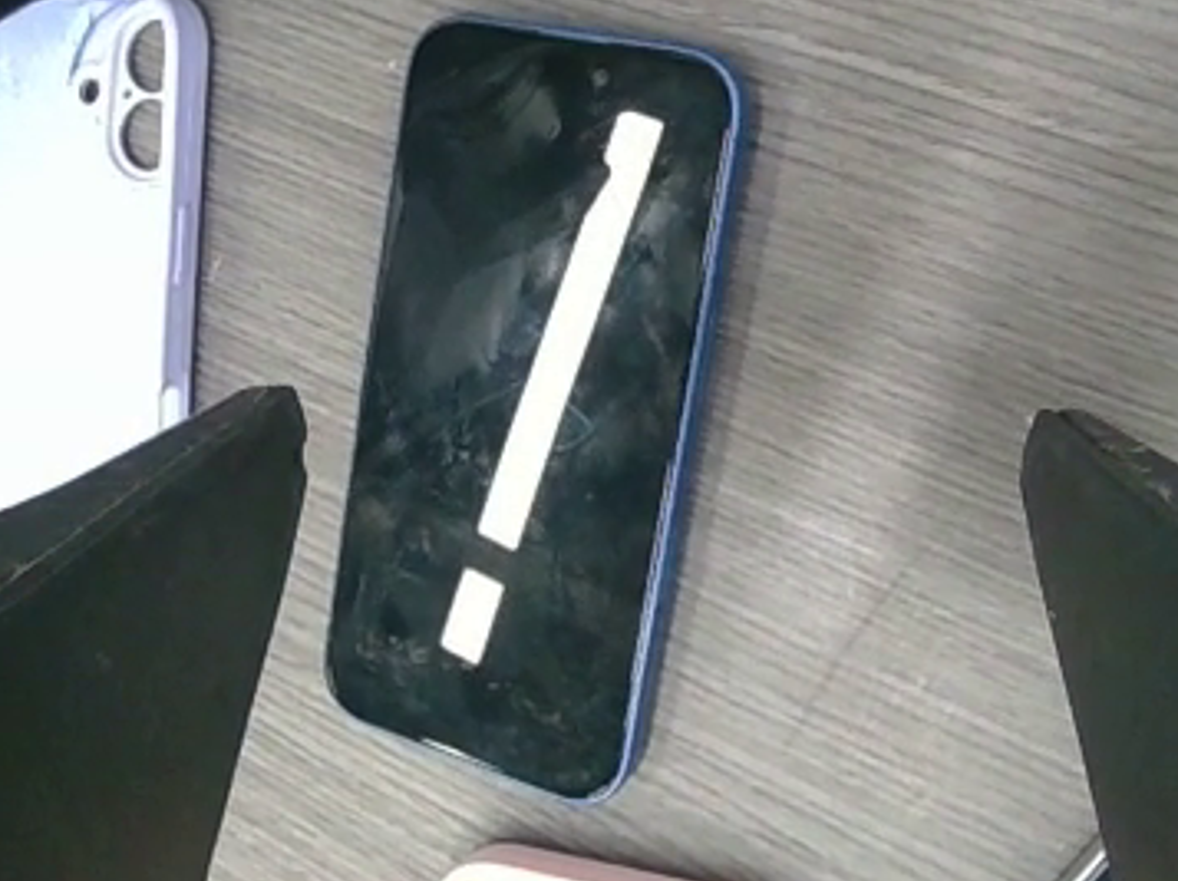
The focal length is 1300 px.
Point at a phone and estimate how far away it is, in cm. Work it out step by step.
Pixel: (562, 186)
Edge pixels: (480, 763), (584, 34)
Size in pixels = sqrt((584 - 480)^2 + (763 - 34)^2) = 736 px
Real size: about 14.5 cm
Depth = focal length * real size / size in pixels = 1300 * 14.5 / 736 = 25.6 cm
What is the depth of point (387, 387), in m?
0.26
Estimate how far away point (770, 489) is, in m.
0.24
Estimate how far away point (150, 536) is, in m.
0.11
